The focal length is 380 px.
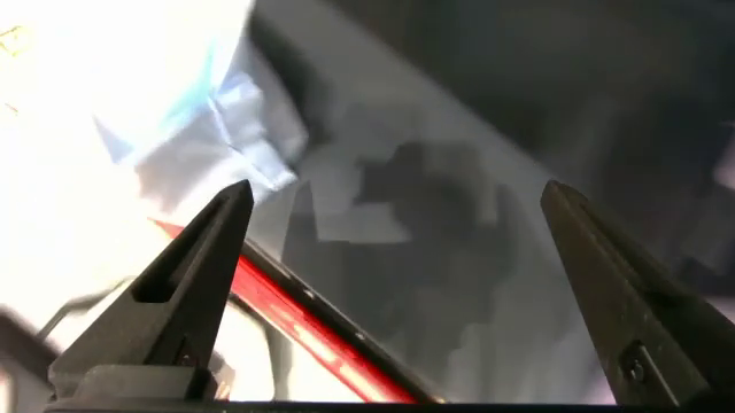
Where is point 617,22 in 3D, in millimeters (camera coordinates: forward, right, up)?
(234, 162, 117)

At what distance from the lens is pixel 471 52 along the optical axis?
0.23 metres

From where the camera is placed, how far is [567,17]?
23.3 centimetres

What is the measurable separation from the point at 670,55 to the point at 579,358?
196 millimetres

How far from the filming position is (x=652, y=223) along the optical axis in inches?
8.22

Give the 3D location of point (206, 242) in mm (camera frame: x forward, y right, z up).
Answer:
(93, -39, -9)

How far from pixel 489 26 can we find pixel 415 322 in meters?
0.18

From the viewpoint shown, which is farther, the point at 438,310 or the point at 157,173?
the point at 438,310

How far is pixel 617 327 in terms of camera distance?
8.3 centimetres

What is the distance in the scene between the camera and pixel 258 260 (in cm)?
19.2

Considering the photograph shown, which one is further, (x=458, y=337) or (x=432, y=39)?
(x=432, y=39)

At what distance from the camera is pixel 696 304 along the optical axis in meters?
0.07

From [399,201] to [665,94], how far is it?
0.591ft

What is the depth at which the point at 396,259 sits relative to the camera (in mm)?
196

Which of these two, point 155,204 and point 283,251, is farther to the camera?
point 283,251

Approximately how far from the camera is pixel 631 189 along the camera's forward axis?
0.21 m

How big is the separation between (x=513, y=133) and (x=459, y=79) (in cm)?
4.5

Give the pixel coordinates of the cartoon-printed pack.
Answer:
(149, 126)
